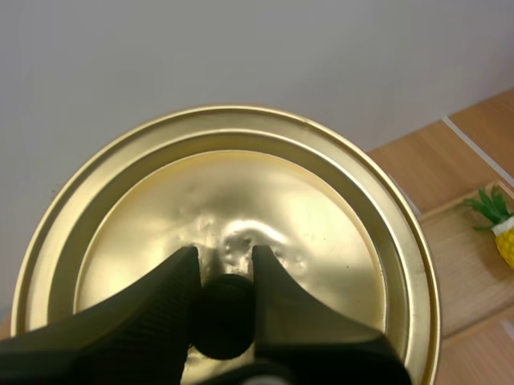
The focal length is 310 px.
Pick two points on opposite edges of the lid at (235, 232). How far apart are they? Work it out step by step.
True span: about 17.0 cm
Opposite edges: (48, 209), (429, 256)
Apparent span = sqrt((429 - 48)^2 + (256 - 209)^2) = 384 px
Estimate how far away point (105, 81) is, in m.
0.258
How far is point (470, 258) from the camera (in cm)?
43.6
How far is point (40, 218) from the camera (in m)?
0.358
